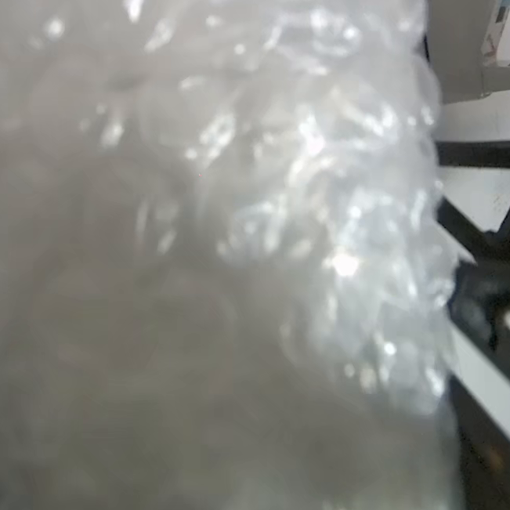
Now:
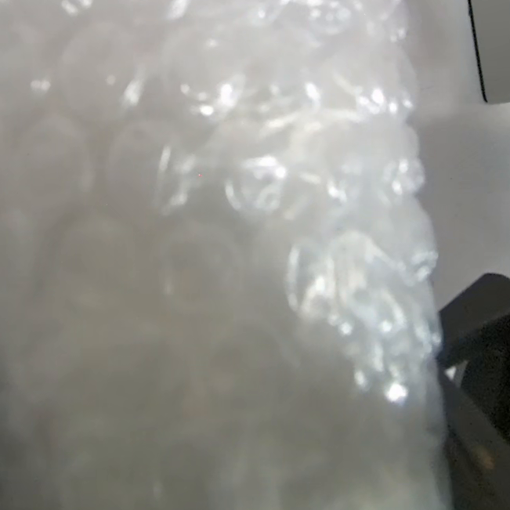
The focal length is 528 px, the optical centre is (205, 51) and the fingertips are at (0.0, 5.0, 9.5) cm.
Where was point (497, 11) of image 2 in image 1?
[447, 16]
